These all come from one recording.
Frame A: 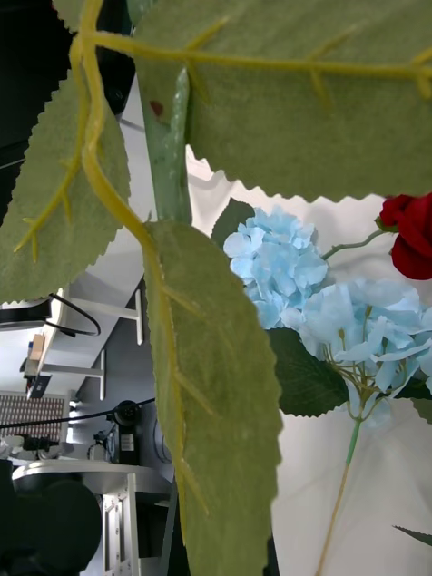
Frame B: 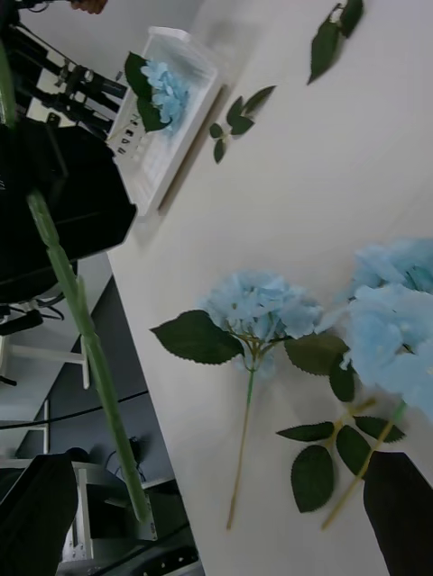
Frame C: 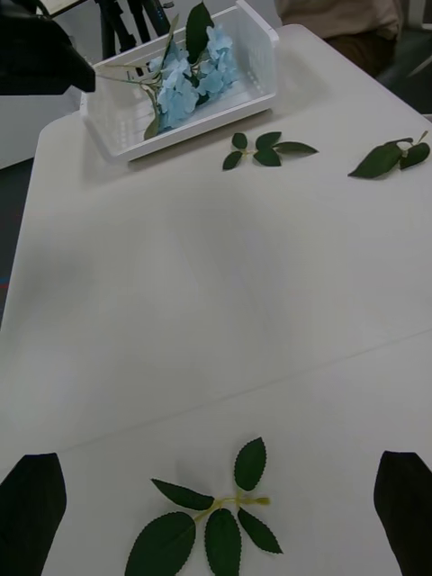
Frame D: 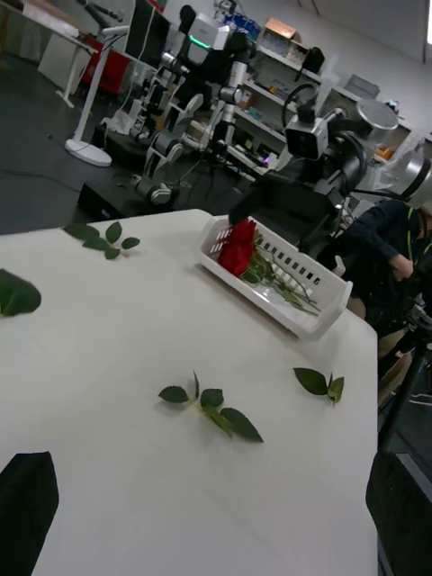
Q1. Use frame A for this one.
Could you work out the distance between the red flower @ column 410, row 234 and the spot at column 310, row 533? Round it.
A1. ~30 cm.

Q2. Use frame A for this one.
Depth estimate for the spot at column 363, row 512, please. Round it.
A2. ~31 cm.

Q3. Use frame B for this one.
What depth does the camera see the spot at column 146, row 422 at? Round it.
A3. ~215 cm.

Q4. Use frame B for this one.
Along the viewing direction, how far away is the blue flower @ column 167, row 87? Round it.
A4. ~77 cm.

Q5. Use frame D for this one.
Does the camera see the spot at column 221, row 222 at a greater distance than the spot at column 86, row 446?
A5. Yes.

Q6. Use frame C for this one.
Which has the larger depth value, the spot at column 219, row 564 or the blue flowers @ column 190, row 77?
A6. The blue flowers @ column 190, row 77.

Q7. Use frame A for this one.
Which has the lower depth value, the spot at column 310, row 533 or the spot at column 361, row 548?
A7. The spot at column 361, row 548.

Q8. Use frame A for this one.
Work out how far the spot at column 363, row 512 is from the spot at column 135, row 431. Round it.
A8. ~290 cm.

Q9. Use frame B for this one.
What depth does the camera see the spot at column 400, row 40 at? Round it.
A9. ~40 cm.

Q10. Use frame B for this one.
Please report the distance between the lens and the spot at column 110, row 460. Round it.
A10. ~243 cm.

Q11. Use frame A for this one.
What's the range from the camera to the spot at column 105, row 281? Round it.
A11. ~349 cm.

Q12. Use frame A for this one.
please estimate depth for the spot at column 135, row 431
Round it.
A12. ~292 cm.

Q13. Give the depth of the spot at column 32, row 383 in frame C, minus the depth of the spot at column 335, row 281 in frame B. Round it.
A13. 7 cm.

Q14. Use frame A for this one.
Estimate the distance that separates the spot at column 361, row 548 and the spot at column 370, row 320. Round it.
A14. ~20 cm.

